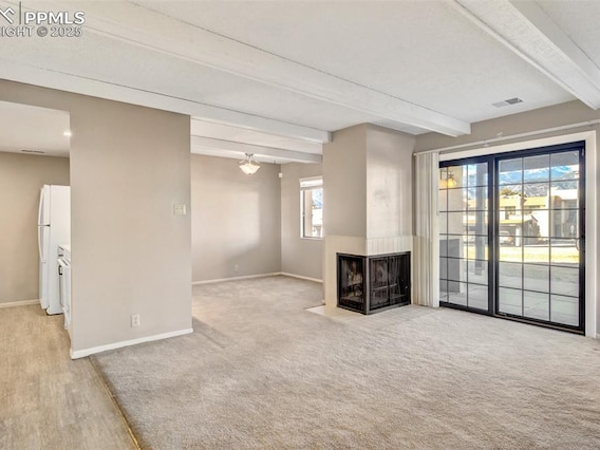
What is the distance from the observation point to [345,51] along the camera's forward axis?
2861 millimetres

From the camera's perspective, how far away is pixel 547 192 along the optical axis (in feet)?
14.7

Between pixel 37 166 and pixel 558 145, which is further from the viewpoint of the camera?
pixel 37 166

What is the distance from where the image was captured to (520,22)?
2.24 m

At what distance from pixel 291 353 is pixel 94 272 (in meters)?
2.09

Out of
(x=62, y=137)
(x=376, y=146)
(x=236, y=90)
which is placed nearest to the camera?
(x=236, y=90)

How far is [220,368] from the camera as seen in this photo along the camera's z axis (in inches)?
123

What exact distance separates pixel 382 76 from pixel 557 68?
1.37 metres

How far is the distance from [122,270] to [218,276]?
12.7 ft

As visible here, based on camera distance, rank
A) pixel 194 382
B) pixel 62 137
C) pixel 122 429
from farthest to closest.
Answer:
pixel 62 137 > pixel 194 382 > pixel 122 429

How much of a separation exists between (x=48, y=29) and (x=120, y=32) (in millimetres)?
645

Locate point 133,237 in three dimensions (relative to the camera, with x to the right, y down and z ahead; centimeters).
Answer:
(-174, 13, 369)

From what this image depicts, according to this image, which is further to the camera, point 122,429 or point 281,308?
point 281,308

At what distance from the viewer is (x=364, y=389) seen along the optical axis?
2778 millimetres

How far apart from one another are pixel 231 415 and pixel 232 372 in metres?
0.68

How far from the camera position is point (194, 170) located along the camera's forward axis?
711 centimetres

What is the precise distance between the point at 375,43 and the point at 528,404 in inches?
112

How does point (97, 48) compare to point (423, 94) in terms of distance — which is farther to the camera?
point (423, 94)

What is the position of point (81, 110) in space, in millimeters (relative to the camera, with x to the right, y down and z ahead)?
(-2082, -1093, 3353)

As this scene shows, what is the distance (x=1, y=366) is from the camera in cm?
316

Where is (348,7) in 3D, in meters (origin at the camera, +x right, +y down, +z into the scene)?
(0.30, -1.38, 2.27)

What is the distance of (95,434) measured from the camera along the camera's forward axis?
7.23 feet

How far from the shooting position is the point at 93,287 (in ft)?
11.3
